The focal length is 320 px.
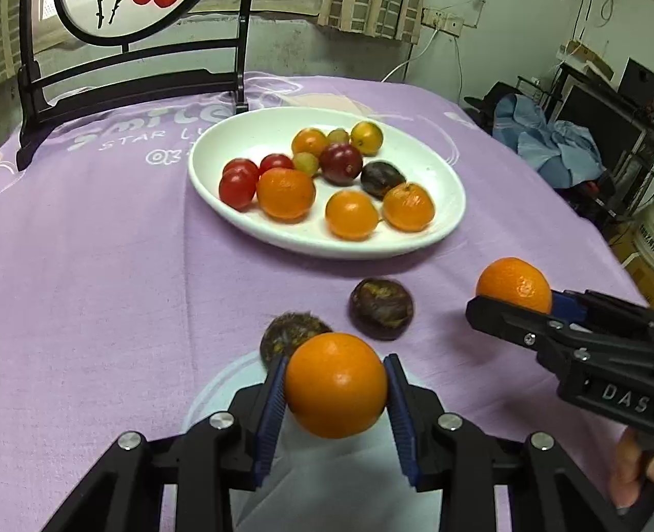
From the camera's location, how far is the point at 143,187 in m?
0.247

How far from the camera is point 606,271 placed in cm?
28.5

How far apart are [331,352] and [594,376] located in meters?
0.097

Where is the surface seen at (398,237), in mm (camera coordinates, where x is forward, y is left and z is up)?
(246, -56, 23)

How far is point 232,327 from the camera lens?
17.6 centimetres

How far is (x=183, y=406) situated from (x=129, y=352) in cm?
4.7

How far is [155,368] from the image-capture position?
0.149m

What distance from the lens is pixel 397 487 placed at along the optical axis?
0.127 meters

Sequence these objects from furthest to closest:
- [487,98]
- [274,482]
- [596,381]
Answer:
[487,98], [274,482], [596,381]

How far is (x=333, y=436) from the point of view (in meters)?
0.101

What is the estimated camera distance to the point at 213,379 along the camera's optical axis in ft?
0.501

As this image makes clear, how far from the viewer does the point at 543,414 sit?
0.159m

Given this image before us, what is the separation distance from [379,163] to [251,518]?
0.284 meters

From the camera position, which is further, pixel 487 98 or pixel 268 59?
pixel 487 98

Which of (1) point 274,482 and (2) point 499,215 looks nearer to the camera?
(1) point 274,482

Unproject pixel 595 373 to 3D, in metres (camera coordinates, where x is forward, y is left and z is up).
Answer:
(0.072, -0.089, -0.034)

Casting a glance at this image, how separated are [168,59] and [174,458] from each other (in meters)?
1.096

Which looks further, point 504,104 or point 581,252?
point 504,104

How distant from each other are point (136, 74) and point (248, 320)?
3.392 feet

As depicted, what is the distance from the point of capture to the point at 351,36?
2.876ft

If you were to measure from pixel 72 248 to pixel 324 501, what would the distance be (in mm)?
246

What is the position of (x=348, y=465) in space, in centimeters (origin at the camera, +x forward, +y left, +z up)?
(13.3, -1.0, -9.8)

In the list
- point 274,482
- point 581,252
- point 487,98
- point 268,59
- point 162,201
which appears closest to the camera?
point 274,482
